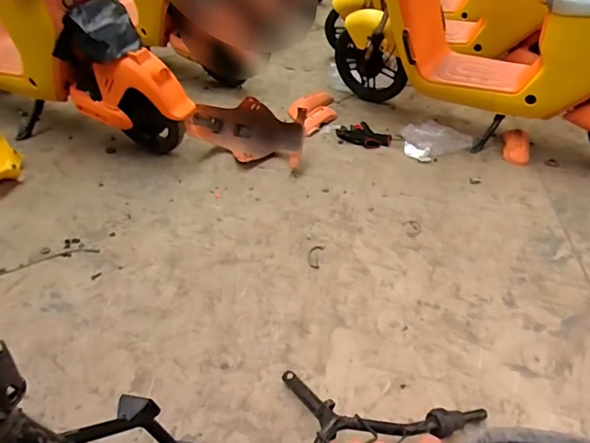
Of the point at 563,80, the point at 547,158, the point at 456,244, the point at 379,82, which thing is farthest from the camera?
the point at 379,82

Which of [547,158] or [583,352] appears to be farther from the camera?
[547,158]

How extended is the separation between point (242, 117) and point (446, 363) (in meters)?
1.167

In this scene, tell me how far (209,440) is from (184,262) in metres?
0.510

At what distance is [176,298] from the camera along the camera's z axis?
1129mm

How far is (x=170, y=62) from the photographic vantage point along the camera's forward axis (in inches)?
93.86

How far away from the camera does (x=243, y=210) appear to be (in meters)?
1.429

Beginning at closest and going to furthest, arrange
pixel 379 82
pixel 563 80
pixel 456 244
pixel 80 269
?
pixel 80 269 < pixel 456 244 < pixel 563 80 < pixel 379 82

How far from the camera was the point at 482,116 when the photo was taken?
6.462 feet

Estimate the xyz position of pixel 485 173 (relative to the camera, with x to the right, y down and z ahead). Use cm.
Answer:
(72.1, -18.1, 162.3)

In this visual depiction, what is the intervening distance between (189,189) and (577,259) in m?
1.236

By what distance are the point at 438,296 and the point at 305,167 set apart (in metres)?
0.710

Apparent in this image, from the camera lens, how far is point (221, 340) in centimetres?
102.9

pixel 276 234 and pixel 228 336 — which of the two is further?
pixel 276 234

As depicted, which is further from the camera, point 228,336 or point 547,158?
point 547,158

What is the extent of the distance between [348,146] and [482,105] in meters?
0.543

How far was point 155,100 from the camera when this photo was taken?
1.467 m

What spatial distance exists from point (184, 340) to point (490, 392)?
0.684 meters

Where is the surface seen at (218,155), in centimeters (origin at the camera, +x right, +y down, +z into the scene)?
(-28.8, -24.9, 167.6)

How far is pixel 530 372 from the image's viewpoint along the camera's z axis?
0.951m

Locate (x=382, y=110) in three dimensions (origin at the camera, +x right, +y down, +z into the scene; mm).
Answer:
(421, -535, 2089)

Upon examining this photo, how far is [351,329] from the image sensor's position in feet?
3.468

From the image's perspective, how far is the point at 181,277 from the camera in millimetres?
1191
